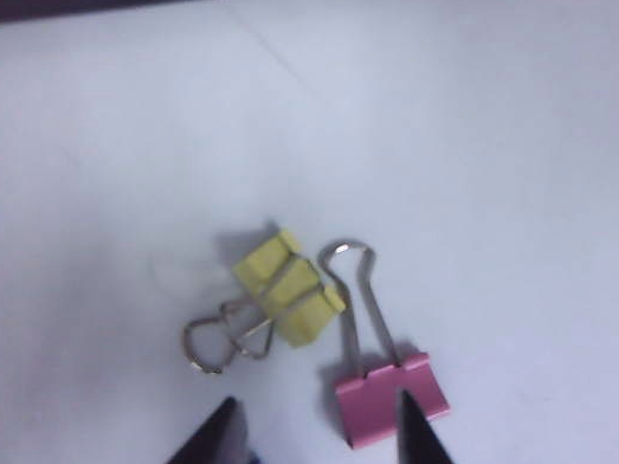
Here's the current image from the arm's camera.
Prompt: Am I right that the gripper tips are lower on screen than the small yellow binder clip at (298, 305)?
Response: yes

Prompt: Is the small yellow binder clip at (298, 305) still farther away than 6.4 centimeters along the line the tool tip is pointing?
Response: no

